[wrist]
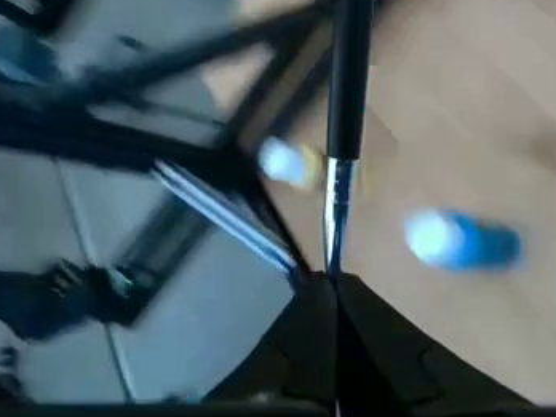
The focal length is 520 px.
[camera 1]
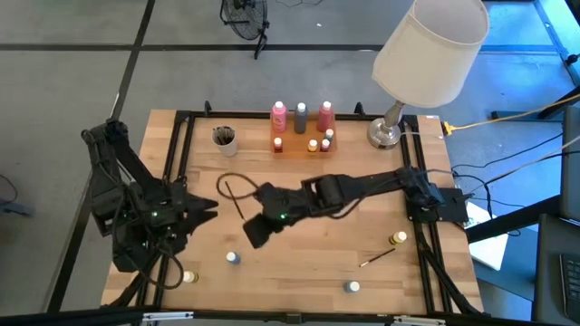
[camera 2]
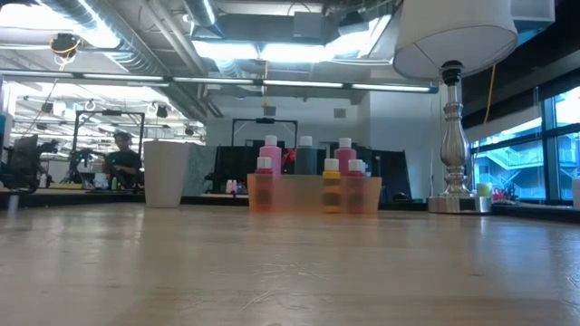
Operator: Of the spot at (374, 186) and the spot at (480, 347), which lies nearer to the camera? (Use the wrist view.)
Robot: Should be the spot at (480, 347).
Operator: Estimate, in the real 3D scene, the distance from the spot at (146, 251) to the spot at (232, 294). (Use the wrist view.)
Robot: I'd say 46.1 inches.
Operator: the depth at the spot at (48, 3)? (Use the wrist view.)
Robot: Somewhere near 7.7 inches.
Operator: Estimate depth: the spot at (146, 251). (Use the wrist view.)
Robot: It's 26.2 inches away.
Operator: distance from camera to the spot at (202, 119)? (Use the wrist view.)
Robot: That's 22.4 inches.
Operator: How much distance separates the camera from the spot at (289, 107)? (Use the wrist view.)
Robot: That's 20.3 inches.
